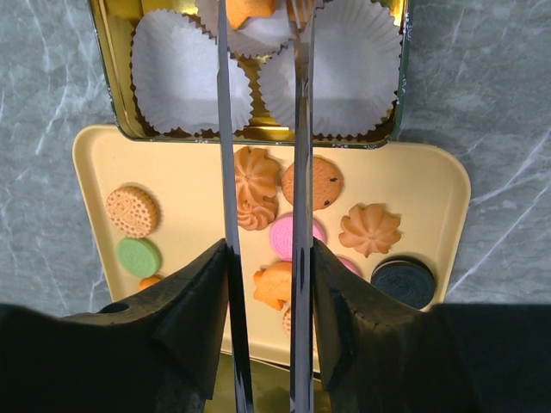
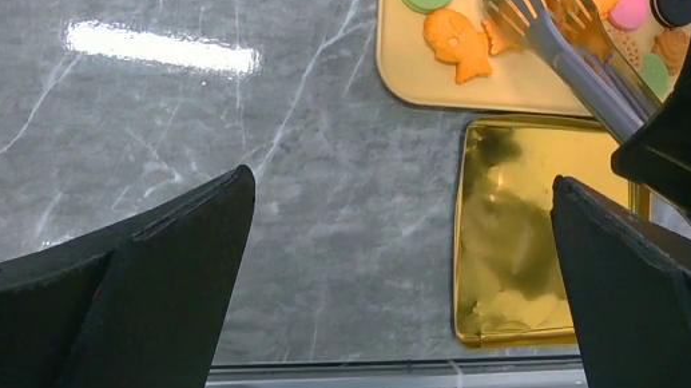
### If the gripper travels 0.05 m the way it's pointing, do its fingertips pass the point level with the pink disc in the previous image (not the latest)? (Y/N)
N

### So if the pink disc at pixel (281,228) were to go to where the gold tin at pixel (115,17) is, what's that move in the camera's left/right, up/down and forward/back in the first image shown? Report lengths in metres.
left 0.100, up 0.131, back 0.063

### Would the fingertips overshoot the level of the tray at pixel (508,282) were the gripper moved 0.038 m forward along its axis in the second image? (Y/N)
N

